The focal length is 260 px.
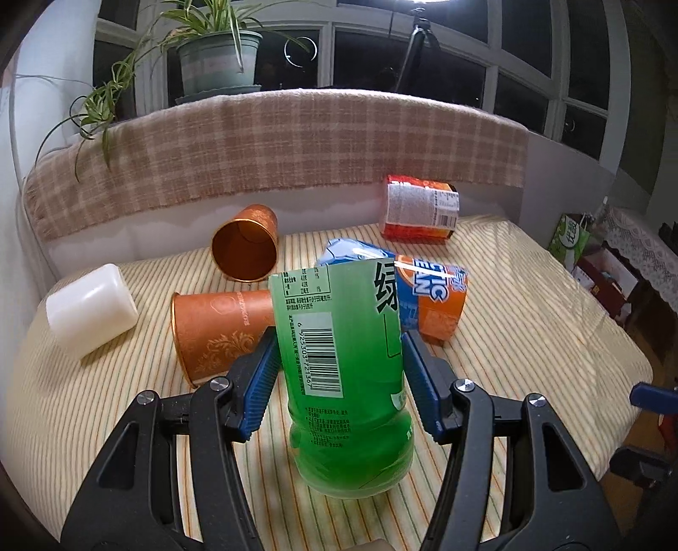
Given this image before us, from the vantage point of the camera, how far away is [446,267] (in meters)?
0.20

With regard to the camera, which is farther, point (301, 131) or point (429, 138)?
point (429, 138)

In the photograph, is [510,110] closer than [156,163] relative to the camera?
No

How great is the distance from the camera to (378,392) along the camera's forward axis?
0.304 ft

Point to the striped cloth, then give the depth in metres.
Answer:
(530, 305), 0.240 metres

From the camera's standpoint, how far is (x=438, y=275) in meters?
0.19

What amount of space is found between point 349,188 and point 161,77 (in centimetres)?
96.6

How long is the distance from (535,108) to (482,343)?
1.80 m

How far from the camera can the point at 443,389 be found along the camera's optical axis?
7.3 centimetres

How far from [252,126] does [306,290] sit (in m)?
0.26

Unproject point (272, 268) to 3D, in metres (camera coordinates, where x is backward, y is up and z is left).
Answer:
(-0.266, 0.000, 0.070)

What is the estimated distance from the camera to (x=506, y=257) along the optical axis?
307 mm

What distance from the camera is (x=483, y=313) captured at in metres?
0.24

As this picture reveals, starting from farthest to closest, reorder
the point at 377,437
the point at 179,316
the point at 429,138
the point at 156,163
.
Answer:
1. the point at 429,138
2. the point at 156,163
3. the point at 179,316
4. the point at 377,437

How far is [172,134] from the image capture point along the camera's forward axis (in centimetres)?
24.0

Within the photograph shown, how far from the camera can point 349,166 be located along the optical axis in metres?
0.33

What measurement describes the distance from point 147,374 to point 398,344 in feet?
0.69

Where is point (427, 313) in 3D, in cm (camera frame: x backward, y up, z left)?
(-18.6, -3.4, -6.6)
